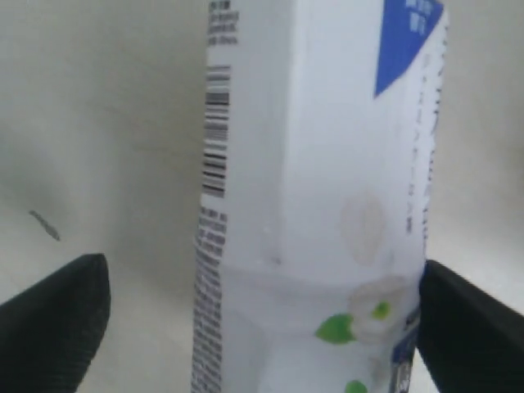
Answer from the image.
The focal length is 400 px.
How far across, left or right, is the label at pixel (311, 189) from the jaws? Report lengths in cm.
0.9 centimeters to the right
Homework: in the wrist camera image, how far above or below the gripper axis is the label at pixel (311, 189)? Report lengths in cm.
4.0 centimeters up
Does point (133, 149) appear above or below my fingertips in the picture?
Above
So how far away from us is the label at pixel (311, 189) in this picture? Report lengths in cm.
Approximately 8.4 centimeters
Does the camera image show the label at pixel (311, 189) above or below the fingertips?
Above
